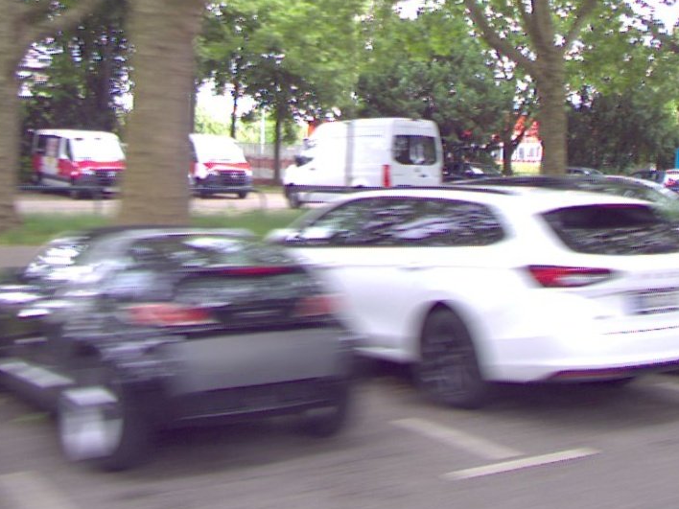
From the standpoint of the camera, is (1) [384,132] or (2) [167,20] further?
(1) [384,132]

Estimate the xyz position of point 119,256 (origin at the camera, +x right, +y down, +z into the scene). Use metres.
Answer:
(-1.25, 0.01, 5.28)

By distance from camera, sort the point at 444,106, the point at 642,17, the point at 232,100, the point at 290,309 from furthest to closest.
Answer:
1. the point at 232,100
2. the point at 444,106
3. the point at 642,17
4. the point at 290,309

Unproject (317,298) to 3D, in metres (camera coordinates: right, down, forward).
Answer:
(-0.13, 0.23, 5.24)

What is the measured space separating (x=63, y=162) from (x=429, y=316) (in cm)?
2793

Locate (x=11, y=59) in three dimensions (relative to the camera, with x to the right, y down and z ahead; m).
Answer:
(-5.72, -3.23, 15.87)

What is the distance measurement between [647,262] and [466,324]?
1.20 m

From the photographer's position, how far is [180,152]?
406 inches

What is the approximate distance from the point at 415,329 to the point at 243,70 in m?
40.4

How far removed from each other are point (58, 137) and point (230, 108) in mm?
14047

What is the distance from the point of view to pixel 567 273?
5877 millimetres

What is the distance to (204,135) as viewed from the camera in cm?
3546

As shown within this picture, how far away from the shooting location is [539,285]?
19.5 ft

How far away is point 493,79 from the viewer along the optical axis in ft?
163

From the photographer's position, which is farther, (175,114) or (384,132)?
(384,132)

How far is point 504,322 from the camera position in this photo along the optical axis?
20.0 ft

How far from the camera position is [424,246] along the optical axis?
6647 millimetres

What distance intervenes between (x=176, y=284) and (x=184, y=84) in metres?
6.04

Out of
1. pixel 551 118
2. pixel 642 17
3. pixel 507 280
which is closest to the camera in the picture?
pixel 507 280

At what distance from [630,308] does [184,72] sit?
6.00m

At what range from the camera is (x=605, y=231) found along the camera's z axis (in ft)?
20.0

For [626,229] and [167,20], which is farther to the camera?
[167,20]

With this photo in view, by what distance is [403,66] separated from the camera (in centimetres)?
4549
